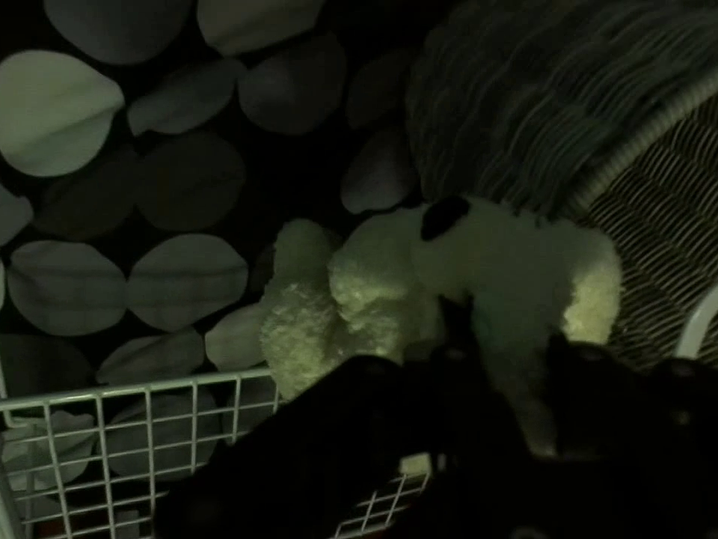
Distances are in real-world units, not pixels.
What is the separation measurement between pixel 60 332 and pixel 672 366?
0.486 meters

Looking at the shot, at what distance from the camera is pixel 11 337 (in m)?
0.481

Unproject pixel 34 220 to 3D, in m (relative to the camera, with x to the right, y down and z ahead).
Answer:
(-0.234, -0.035, 0.410)

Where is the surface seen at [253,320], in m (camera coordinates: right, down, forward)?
(-0.101, 0.049, 0.534)

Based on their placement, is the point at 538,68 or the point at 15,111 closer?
the point at 538,68

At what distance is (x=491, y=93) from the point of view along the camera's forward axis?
31.9 centimetres

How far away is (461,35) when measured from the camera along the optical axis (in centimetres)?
38.6

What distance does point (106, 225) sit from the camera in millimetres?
429

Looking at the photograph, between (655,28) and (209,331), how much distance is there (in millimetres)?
427

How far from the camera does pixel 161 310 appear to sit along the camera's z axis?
0.491 metres

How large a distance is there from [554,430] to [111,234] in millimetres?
394

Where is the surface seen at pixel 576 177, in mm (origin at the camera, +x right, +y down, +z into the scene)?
(94, -39, 232)

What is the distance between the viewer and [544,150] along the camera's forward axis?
25.9cm

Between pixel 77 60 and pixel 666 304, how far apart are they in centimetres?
44.4

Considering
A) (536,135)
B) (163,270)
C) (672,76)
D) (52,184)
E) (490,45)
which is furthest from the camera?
(163,270)

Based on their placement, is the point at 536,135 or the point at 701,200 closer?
the point at 536,135

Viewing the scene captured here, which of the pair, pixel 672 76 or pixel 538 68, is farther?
pixel 538 68

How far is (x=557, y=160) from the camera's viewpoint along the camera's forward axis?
0.247 metres

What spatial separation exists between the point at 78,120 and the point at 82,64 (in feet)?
0.127

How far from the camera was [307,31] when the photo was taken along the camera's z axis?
1.294 feet

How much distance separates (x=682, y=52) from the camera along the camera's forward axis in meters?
0.217

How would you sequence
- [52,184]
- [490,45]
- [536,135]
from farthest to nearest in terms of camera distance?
[52,184] > [490,45] > [536,135]

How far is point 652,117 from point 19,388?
550 millimetres
